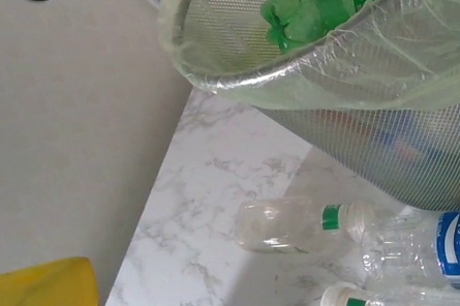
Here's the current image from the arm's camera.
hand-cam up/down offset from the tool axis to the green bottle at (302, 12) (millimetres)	up 13
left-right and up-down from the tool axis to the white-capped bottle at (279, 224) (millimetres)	left 10, down 233
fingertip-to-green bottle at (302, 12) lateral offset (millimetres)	right 11
